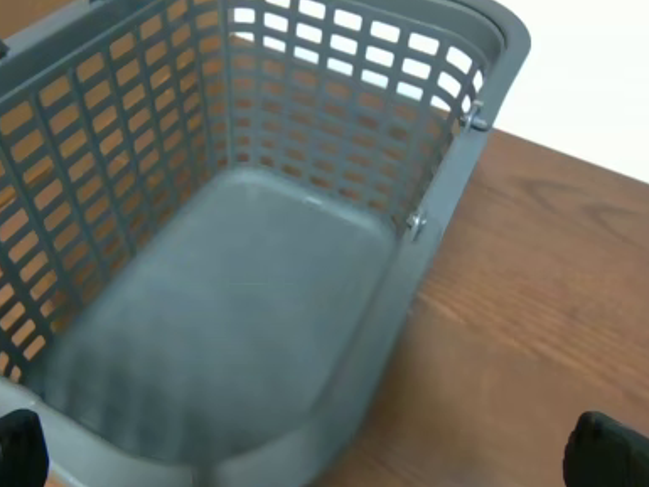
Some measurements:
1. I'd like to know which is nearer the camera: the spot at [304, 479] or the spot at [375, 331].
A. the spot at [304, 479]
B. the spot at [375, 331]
A. the spot at [304, 479]
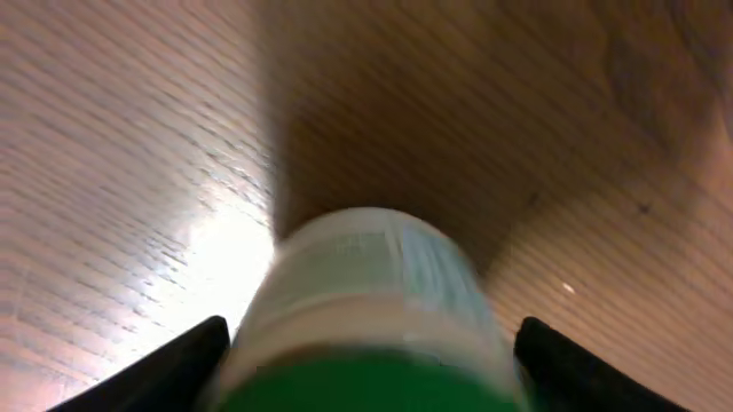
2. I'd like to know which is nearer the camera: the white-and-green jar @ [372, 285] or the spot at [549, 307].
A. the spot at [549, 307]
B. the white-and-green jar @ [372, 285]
B. the white-and-green jar @ [372, 285]
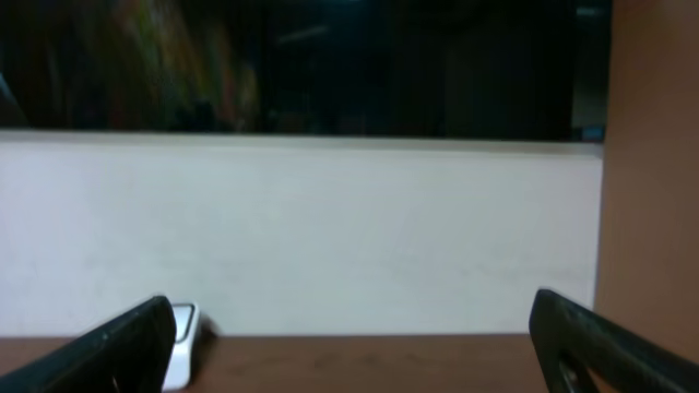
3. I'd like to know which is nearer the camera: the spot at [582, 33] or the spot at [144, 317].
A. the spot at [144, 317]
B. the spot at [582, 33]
A. the spot at [144, 317]
